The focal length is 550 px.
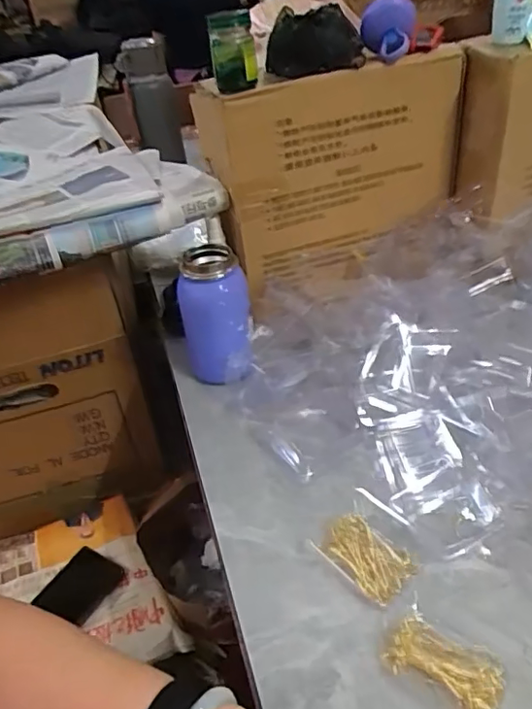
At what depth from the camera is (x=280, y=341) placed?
2.088 ft

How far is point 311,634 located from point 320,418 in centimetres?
21.1

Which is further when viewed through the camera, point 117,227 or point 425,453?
point 117,227

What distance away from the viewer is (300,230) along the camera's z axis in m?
0.658

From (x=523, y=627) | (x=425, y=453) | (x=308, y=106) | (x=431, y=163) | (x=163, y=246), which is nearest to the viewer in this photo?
(x=523, y=627)

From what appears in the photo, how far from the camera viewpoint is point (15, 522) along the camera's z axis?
0.867 meters

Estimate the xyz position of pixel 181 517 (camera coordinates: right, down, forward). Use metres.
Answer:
(-0.126, 0.241, 0.814)

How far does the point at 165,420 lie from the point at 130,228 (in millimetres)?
657

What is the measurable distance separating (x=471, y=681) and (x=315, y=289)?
1.425ft

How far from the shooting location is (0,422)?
75.8 centimetres

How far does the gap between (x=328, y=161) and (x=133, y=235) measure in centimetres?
23.3

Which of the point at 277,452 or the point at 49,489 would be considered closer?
the point at 277,452

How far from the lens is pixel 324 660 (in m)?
0.372

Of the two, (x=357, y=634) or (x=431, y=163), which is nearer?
(x=357, y=634)

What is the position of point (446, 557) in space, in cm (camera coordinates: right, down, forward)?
(13.9, 15.6, 42.6)

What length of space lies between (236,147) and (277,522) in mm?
411

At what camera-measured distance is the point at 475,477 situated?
0.466 metres

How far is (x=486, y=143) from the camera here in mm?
635

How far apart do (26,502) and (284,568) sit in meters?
0.578

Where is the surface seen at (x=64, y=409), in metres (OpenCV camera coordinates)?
(-0.286, 0.078, 0.781)

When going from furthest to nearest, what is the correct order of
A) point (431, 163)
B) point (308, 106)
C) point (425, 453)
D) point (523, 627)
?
point (431, 163) > point (308, 106) > point (425, 453) > point (523, 627)

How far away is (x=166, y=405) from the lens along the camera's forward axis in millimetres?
1182

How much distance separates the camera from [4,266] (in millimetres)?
555
